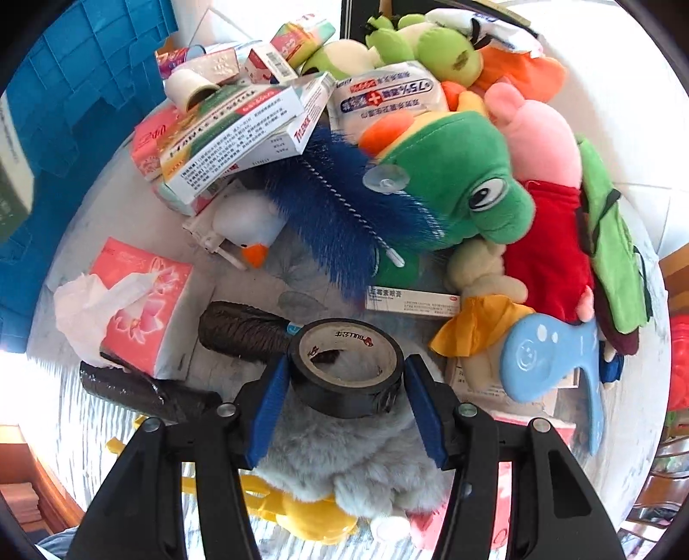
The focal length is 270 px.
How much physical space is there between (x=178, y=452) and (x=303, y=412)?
0.209 ft

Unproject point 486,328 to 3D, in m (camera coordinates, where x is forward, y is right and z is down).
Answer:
(0.150, 0.090, 0.023)

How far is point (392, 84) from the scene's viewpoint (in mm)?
160

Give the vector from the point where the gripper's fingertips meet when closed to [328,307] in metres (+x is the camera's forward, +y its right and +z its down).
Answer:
(0.070, -0.013, -0.025)

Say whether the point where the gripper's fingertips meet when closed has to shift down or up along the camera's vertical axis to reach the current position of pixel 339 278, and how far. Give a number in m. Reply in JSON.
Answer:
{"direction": "up", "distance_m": 0.044}

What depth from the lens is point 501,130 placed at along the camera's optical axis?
0.155 metres

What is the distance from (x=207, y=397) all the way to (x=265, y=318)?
0.071m

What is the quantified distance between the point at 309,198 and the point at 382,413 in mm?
128

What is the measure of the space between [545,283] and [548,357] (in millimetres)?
50

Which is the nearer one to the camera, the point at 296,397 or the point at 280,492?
the point at 296,397

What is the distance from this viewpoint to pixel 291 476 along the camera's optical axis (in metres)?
0.113

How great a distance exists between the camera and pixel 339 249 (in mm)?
151

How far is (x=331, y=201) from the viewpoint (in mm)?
151

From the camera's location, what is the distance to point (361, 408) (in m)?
0.103

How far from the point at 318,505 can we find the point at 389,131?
246 millimetres

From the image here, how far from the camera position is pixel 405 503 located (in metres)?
0.120

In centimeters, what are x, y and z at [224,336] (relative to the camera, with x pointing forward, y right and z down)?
(16.7, -8.2, 3.1)

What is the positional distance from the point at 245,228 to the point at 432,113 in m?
0.151

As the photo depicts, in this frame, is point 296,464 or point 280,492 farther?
point 280,492

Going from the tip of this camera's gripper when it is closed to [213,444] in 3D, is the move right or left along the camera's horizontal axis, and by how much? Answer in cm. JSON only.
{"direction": "left", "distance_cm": 3.8}

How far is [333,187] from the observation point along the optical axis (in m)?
0.150

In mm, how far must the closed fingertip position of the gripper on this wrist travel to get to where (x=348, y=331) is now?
18

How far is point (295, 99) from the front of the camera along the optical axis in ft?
0.374

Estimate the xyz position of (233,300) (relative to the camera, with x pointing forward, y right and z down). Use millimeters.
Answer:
(201, -89, 7)

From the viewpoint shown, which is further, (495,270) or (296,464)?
(495,270)
